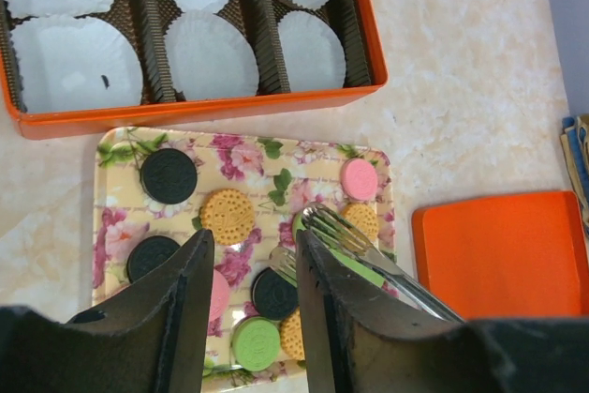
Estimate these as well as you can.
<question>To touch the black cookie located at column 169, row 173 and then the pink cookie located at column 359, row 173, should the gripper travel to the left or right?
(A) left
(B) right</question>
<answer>B</answer>
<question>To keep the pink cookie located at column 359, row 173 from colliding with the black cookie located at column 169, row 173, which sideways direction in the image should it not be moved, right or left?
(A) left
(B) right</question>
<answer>A</answer>
